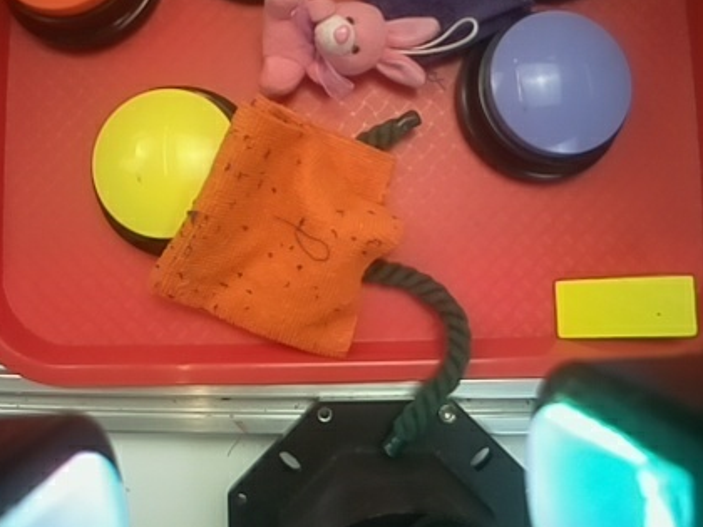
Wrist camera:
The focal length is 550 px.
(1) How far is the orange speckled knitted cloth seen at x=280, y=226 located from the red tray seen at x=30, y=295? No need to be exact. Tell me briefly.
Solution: 139 millimetres or so.
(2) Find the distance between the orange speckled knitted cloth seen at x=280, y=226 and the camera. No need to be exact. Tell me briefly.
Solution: Maybe 255 millimetres.
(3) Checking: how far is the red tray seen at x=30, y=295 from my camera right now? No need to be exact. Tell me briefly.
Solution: Depth: 277 millimetres.
